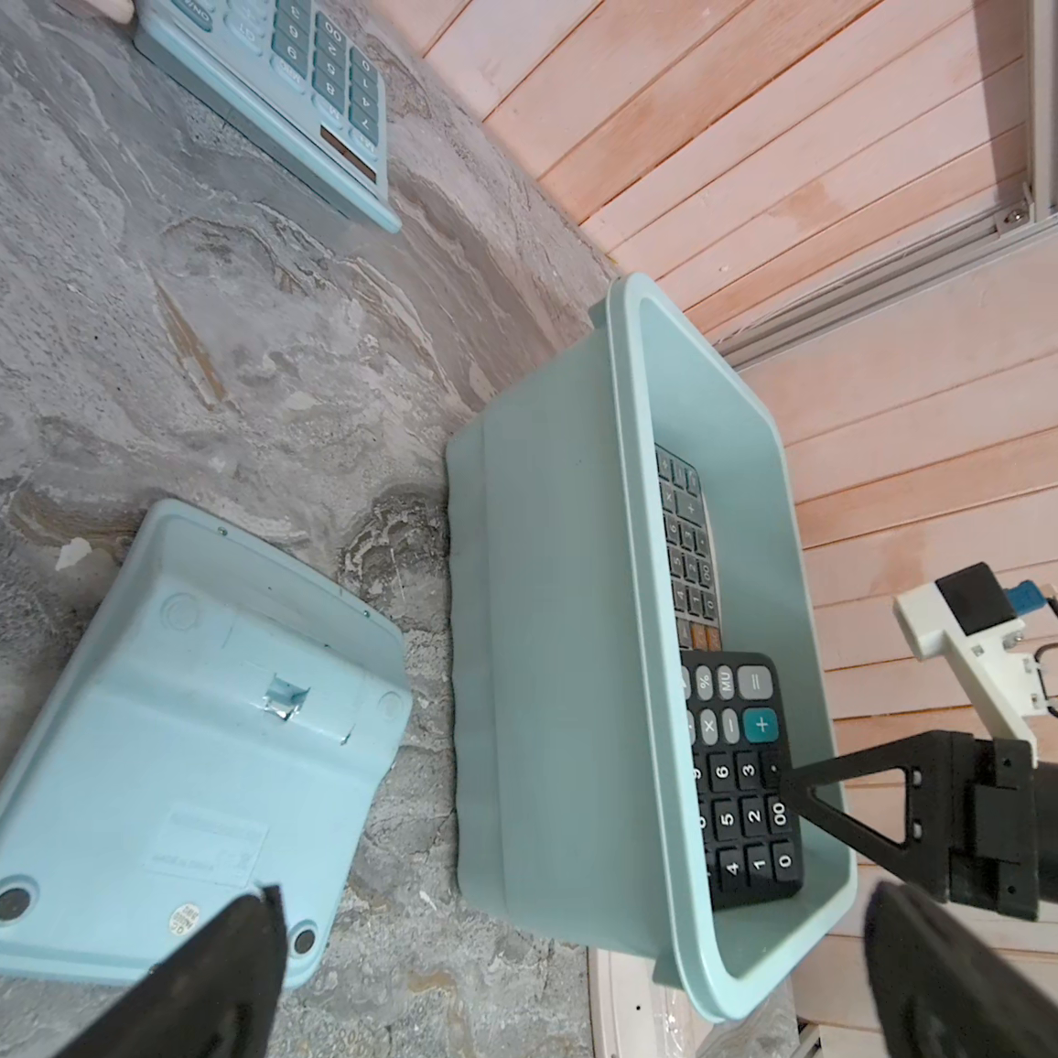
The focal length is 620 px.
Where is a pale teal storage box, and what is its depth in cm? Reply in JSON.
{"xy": [581, 859], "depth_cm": 24.0}
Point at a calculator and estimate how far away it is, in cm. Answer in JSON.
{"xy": [264, 59], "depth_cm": 28.7}
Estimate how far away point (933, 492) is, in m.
0.655
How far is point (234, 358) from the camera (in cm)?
26.9
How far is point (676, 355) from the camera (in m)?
0.341
